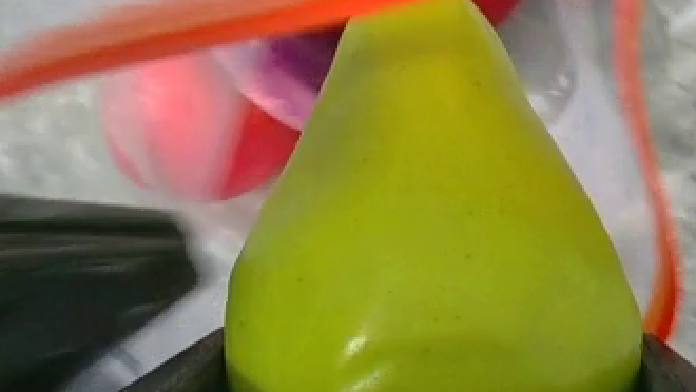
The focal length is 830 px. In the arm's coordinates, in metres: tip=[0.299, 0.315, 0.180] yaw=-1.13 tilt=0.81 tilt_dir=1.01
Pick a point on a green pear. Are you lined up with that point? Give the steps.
Green pear: at (431, 275)
Going straight down, the gripper lands at: (433, 349)
Error right in the image ≈ 0.017 m
Error up in the image ≈ 0.022 m
Image right, in the arm's axes = (cos(yaw), sin(yaw)) = (cos(-1.13), sin(-1.13)) = (0.427, -0.904)
Image up, in the arm's axes = (-sin(yaw), cos(yaw)) = (0.904, 0.427)
Move = error right · image right + error up · image up = 0.017 · (0.427, -0.904) + 0.022 · (0.904, 0.427) = (0.027, -0.006) m
Goal = tip + move = (0.299, 0.315) + (0.027, -0.006) = (0.326, 0.309) m
Distance to move = √(0.027² + (-0.006)²) = 0.028 m
Lined up (within 0.02 m)? 0.028 ≥ 0.02, so no
